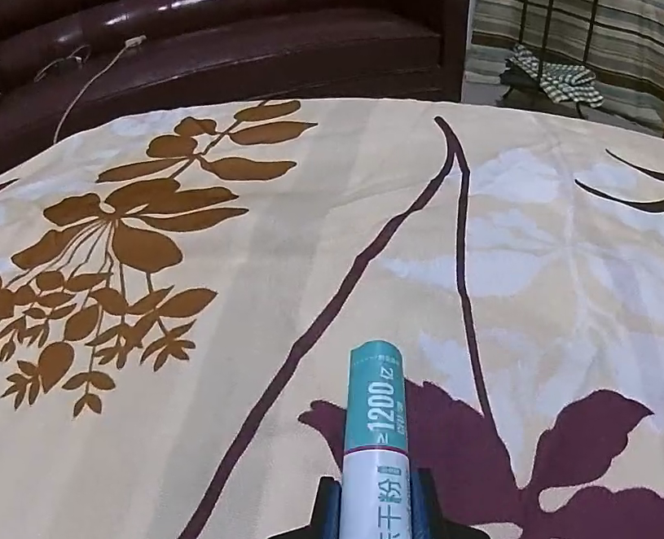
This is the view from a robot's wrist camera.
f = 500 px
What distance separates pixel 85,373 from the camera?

15.8 cm

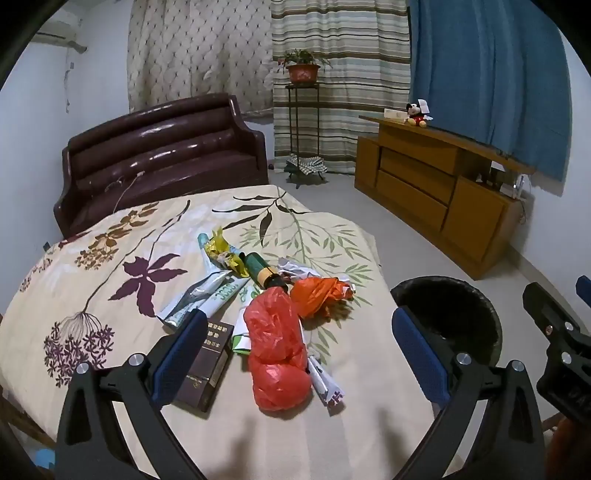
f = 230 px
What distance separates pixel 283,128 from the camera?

214.6 cm

